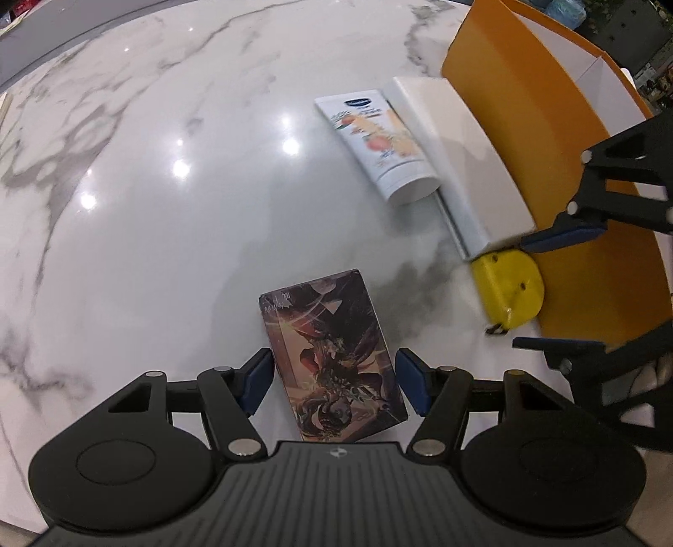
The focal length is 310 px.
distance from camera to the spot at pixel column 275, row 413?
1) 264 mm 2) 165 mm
2) 165 mm
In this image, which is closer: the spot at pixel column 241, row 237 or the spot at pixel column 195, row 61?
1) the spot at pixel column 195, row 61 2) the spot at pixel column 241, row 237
2) the spot at pixel column 241, row 237
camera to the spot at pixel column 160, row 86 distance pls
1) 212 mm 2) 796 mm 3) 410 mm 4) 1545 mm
1) 212 mm
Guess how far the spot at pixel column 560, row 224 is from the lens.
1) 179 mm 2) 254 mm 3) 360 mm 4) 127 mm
4) 127 mm
